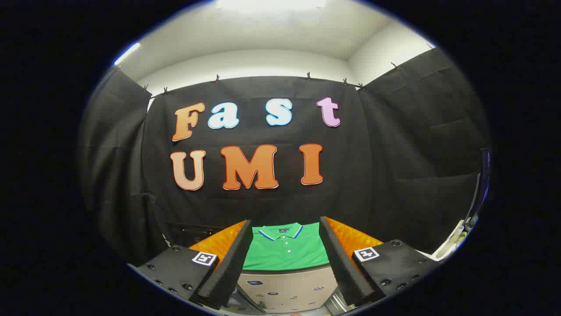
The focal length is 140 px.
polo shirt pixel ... (285, 250)
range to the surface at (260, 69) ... 1083 millimeters
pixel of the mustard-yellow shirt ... Not in this picture
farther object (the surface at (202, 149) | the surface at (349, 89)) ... The surface at (349, 89)
